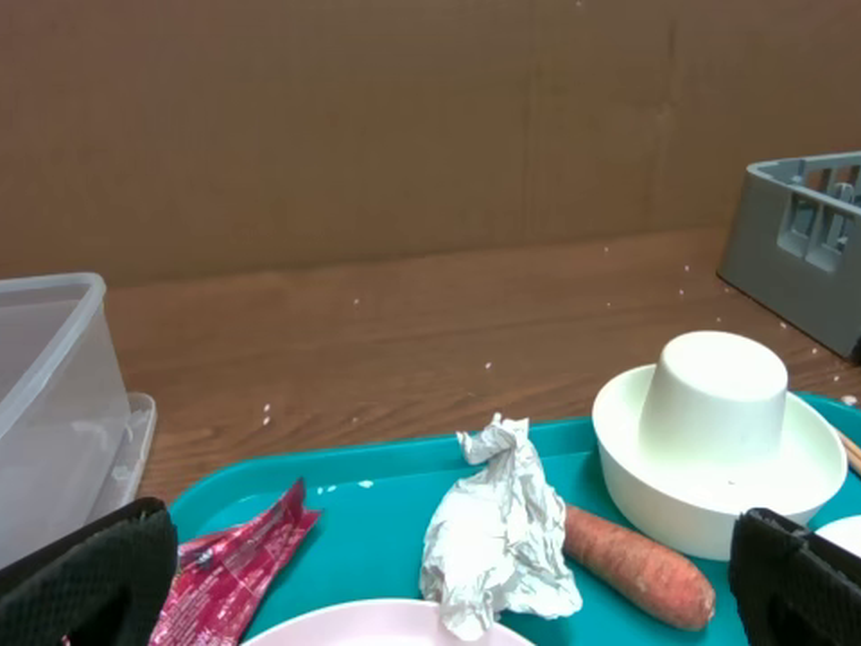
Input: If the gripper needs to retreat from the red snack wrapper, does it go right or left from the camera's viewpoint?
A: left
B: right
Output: B
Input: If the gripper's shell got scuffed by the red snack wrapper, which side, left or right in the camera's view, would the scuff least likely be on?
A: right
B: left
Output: A
